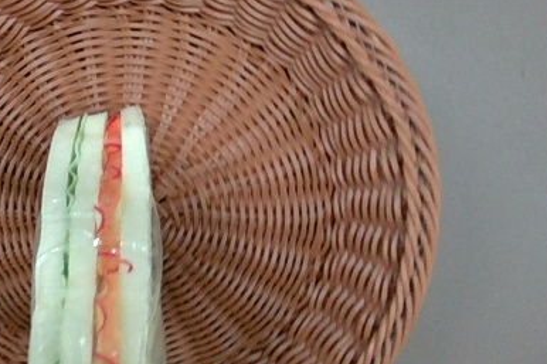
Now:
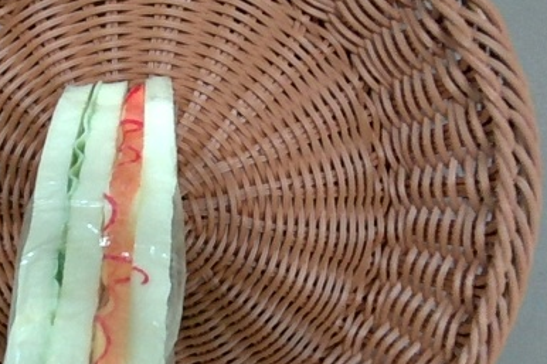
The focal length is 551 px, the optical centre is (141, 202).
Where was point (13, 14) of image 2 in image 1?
[11, 66]
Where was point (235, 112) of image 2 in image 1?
[198, 128]
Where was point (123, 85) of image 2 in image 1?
[104, 116]
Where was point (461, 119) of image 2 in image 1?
[372, 118]
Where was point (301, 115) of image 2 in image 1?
[250, 124]
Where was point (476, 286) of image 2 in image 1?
[399, 250]
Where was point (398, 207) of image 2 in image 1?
[340, 190]
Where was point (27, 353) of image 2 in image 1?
[46, 330]
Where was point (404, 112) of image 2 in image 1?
[334, 114]
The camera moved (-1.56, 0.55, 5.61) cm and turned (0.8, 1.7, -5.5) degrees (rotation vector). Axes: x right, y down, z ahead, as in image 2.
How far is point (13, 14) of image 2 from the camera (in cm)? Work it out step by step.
In image 1: (11, 66)
Lens distortion: small
Corrected for the turn = (11, 66) rotated by (-0.8, -1.7, 5.5) degrees = (7, 61)
Shift in y = 61 − 14 = 47 px
Pixels from centre = 61 − 202 = -141 px
Depth = (focal length × move down − pixels from centre × move ahead) ÷ shift = (551 × 0.55 − (-141) × 5.61) ÷ 47 = (303.05 − (-791.01)) ÷ 47 = 1094.06 ÷ 47 = 23.3 cm
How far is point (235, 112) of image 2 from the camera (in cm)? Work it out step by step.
In image 1: (198, 128)
Lens distortion: small
Corrected for the turn = (198, 128) rotated by (-0.8, -1.7, 5.5) degrees = (188, 141)
Shift in x = 188 − 235 = -47 px
Pixels from centre = 188 − 141 = 47 px
Depth = (focal length × move right − pixels from centre × move ahead) ÷ shift = (551 × (-1.56) − 47 × 5.61) ÷ (-47) = (-859.56 − 263.67) ÷ (-47) = -1123.23 ÷ (-47) = 23.9 cm
